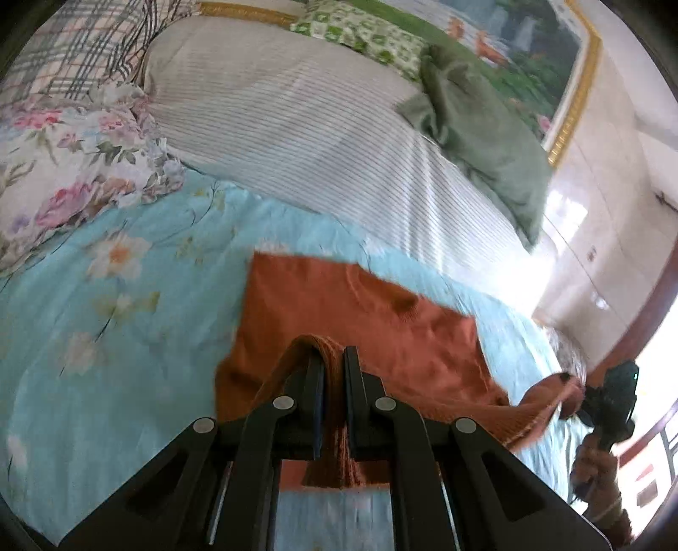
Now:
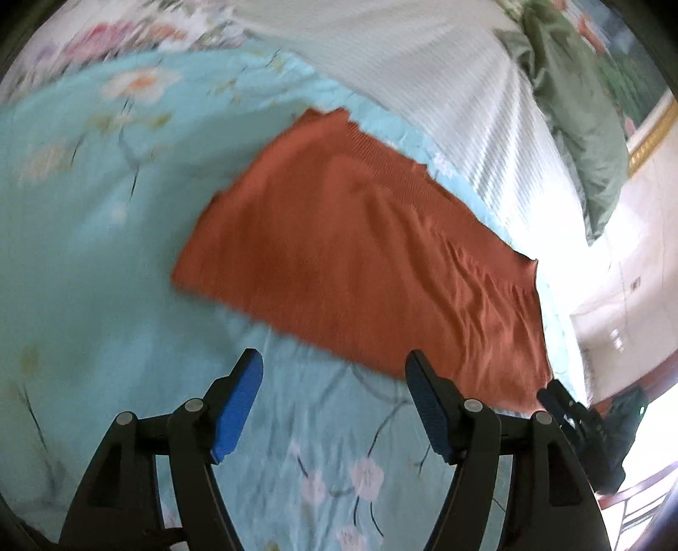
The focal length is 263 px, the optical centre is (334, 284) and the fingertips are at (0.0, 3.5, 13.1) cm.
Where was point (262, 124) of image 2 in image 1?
[226, 280]
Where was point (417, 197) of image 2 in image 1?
[357, 299]
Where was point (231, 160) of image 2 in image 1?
[217, 326]
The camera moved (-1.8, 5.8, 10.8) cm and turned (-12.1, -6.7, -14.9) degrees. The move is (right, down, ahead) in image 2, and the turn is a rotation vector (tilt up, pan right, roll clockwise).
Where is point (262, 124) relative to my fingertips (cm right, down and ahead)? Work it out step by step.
Match in image 1: (226, 280)
Lens distortion: too large to triangulate
Depth ≈ 22.3 cm
Right of the camera ≈ -7.3 cm
Down from the camera ≈ -16.2 cm
From the fingertips = (right, down, depth) - fingertips = (-7.3, -16.2, 22.3) - (0.0, 3.5, 13.1) = (-7.3, -19.7, 9.2) cm
Between the fingers? no
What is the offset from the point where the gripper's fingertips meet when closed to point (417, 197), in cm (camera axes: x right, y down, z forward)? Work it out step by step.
Match in image 1: (357, 299)
Lens distortion: too large to triangulate
Depth ≈ 31.8 cm
Right of the camera ≈ 10.9 cm
Down from the camera ≈ -11.4 cm
From the fingertips = (right, down, depth) - fingertips = (10.9, -11.4, 31.8) - (0.0, 3.5, 13.1) = (10.9, -14.9, 18.7) cm
Between the fingers? no
